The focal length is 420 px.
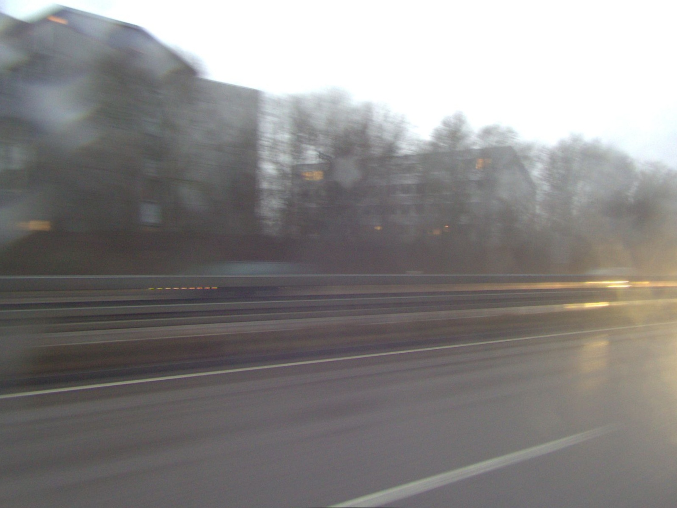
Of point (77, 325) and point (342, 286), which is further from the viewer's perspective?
point (342, 286)

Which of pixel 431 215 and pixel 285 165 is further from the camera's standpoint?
pixel 431 215

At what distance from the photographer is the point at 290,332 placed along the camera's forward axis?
26.6 ft

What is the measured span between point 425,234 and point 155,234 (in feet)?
64.1

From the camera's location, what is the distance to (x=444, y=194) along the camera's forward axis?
33317 millimetres

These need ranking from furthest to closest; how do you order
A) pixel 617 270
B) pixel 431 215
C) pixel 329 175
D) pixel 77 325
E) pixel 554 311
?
pixel 431 215
pixel 329 175
pixel 617 270
pixel 554 311
pixel 77 325

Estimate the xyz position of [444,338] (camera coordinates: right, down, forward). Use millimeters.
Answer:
(2128, 1632, 8227)

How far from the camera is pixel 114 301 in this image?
6736 mm

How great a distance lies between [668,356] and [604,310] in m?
6.62

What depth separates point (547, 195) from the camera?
36.7 metres

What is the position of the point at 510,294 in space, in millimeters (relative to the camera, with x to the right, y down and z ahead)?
(4066, 922, 9665)

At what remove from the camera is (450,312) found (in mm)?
10528

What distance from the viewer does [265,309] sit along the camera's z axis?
7.07 metres

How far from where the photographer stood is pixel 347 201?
29481 millimetres

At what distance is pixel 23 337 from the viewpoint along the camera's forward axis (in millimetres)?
6621

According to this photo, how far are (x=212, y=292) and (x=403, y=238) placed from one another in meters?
34.2

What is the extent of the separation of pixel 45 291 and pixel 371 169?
2328cm

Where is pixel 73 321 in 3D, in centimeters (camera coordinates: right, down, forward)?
(-364, 90, 588)

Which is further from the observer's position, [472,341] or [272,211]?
[272,211]

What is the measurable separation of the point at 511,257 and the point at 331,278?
30.8 m

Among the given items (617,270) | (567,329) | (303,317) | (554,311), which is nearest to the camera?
(303,317)

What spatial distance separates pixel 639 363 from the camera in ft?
19.8

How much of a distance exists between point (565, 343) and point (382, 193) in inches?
923
